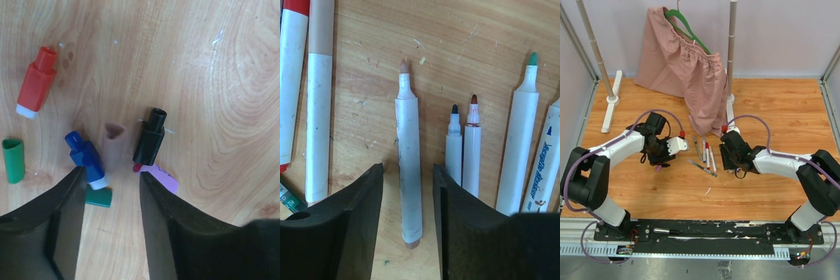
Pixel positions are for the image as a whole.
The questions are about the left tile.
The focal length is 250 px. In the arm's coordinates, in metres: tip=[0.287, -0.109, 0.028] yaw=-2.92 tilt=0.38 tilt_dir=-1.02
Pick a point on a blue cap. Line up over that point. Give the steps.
Blue cap: pixel (86, 159)
Spot straight below the gripper: (115, 157)
Offset right in the image ≈ -0.017 m
Offset up in the image ≈ 0.005 m
Image right, in the arm's axes = (cos(yaw), sin(yaw)) = (cos(-2.92), sin(-2.92)) = (-0.976, -0.220)
Image up, in the arm's axes = (-sin(yaw), cos(yaw)) = (0.220, -0.976)
Move = offset right * image right + offset up * image up = -0.017 * (-0.976, -0.220) + 0.005 * (0.220, -0.976) = (0.018, -0.001) m
Target = tip + move = (0.287, -0.109) + (0.018, -0.001) = (0.305, -0.110) m
Distance to move = sqrt(0.018^2 + (-0.001)^2) = 0.018 m
Lined up before moving (within 0.02 m)? 0.018 < 0.02, so yes
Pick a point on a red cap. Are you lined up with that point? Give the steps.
Red cap: pixel (36, 81)
Spot straight below the gripper: (115, 157)
Offset right in the image ≈ -0.041 m
Offset up in the image ≈ 0.052 m
Image right, in the arm's axes = (cos(yaw), sin(yaw)) = (cos(-2.92), sin(-2.92)) = (-0.976, -0.220)
Image up, in the arm's axes = (-sin(yaw), cos(yaw)) = (0.220, -0.976)
Move = offset right * image right + offset up * image up = -0.041 * (-0.976, -0.220) + 0.052 * (0.220, -0.976) = (0.051, -0.042) m
Target = tip + move = (0.287, -0.109) + (0.051, -0.042) = (0.338, -0.151) m
Distance to move = sqrt(0.051^2 + (-0.042)^2) = 0.066 m
Lined up (within 0.02 m)? 0.066 >= 0.02, so no
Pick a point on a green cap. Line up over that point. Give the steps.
Green cap: pixel (13, 160)
Spot straight below the gripper: (115, 157)
Offset right in the image ≈ -0.066 m
Offset up in the image ≈ -0.001 m
Image right, in the arm's axes = (cos(yaw), sin(yaw)) = (cos(-2.92), sin(-2.92)) = (-0.976, -0.220)
Image up, in the arm's axes = (-sin(yaw), cos(yaw)) = (0.220, -0.976)
Move = offset right * image right + offset up * image up = -0.066 * (-0.976, -0.220) + (-0.001) * (0.220, -0.976) = (0.064, 0.015) m
Target = tip + move = (0.287, -0.109) + (0.064, 0.015) = (0.351, -0.094) m
Distance to move = sqrt(0.064^2 + 0.015^2) = 0.066 m
Lined up before moving (within 0.02 m)? 0.066 >= 0.02, so no
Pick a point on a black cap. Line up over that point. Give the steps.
Black cap: pixel (149, 136)
Spot straight below the gripper: (115, 157)
Offset right in the image ≈ 0.020 m
Offset up in the image ≈ 0.023 m
Image right, in the arm's axes = (cos(yaw), sin(yaw)) = (cos(-2.92), sin(-2.92)) = (-0.976, -0.220)
Image up, in the arm's axes = (-sin(yaw), cos(yaw)) = (0.220, -0.976)
Move = offset right * image right + offset up * image up = 0.020 * (-0.976, -0.220) + 0.023 * (0.220, -0.976) = (-0.014, -0.027) m
Target = tip + move = (0.287, -0.109) + (-0.014, -0.027) = (0.273, -0.136) m
Distance to move = sqrt((-0.014)^2 + (-0.027)^2) = 0.030 m
Lined up before moving (within 0.02 m)? 0.030 >= 0.02, so no
